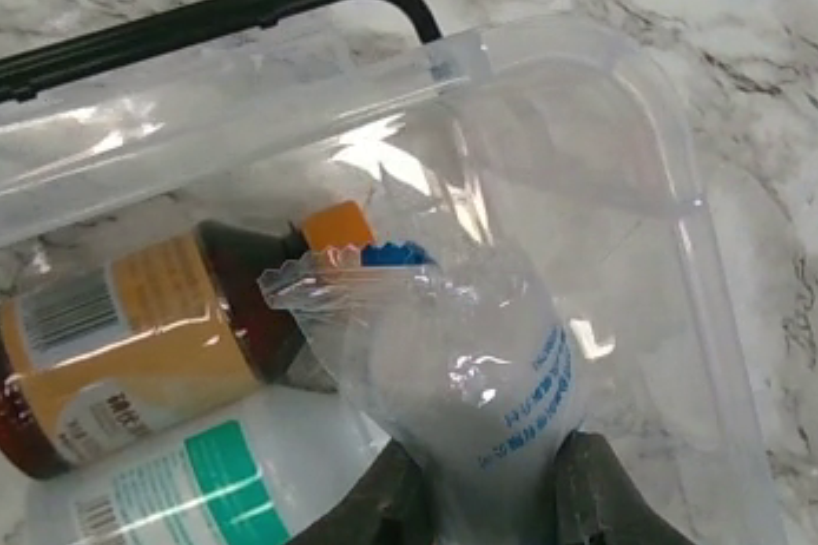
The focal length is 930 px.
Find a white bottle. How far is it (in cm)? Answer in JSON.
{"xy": [142, 532], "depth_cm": 22.3}
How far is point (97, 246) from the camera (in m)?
0.248
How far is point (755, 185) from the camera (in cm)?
30.5
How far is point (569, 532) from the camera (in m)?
0.099
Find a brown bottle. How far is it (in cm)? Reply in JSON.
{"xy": [78, 366], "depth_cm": 21.0}
